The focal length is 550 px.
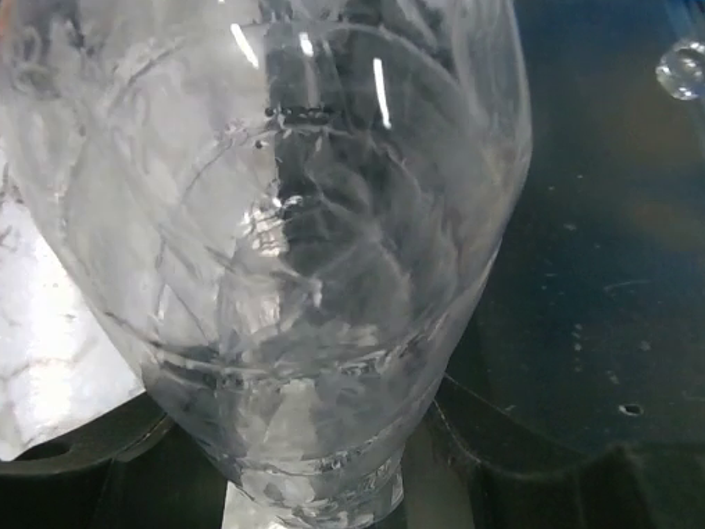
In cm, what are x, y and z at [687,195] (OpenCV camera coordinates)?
(36.8, -7.6, 60.2)

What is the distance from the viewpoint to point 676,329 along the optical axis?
0.521 metres

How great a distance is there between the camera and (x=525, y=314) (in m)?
0.465

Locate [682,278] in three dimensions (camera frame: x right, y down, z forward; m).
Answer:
(0.332, 0.014, 0.550)

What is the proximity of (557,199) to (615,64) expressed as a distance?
231mm

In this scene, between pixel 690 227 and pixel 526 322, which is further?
pixel 690 227

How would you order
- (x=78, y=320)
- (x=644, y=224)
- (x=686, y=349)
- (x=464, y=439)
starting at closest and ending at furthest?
(x=464, y=439) → (x=78, y=320) → (x=686, y=349) → (x=644, y=224)

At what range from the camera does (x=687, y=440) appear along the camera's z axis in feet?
1.555

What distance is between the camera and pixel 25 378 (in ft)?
1.042

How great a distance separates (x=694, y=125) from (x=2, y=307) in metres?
0.729

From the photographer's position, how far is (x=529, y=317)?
1.528ft

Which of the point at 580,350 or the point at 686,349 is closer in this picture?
the point at 580,350

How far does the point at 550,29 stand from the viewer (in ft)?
2.050

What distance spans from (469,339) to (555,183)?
203 millimetres

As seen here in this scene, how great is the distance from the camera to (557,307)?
0.481 meters

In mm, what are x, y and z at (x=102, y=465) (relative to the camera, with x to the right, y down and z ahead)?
(-30, 24, 64)

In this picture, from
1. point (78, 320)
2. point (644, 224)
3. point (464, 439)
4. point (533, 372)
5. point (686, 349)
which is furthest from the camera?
point (644, 224)

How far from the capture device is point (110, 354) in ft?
1.114

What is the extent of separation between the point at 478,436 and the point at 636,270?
0.522m

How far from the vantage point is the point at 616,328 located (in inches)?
19.53

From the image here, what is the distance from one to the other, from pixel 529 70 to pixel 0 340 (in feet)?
1.783

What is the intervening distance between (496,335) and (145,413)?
38.6 cm

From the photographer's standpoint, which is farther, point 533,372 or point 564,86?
point 564,86
